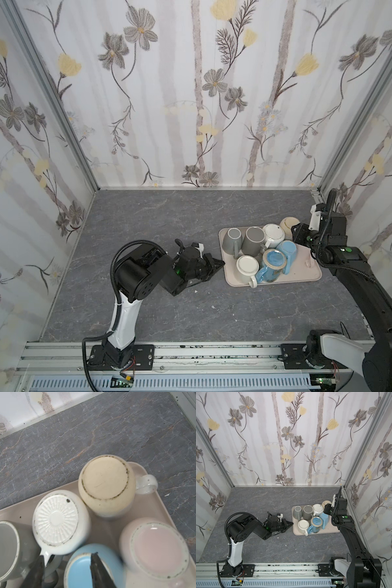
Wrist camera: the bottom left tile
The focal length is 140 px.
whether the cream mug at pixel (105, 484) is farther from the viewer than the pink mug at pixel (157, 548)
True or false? true
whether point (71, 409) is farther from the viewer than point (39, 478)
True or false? true
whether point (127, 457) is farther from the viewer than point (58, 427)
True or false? false
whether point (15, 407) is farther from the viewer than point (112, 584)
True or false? true
